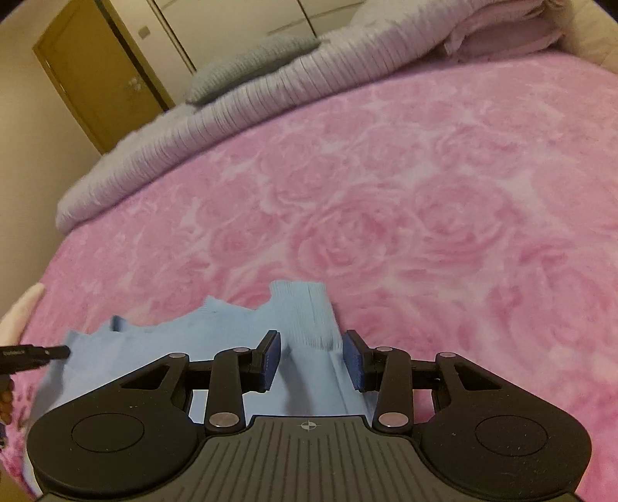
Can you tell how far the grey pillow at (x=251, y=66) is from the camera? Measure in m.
Roughly 0.595 m
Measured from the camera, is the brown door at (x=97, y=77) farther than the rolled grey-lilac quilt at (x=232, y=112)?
Yes
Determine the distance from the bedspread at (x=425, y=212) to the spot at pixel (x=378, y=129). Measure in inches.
Roughly 8.2 in
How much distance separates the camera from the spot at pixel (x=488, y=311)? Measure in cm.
Roughly 14.8 cm
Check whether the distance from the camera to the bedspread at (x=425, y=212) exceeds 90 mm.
Yes
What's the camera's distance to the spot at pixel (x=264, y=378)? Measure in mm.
Roughly 89 mm
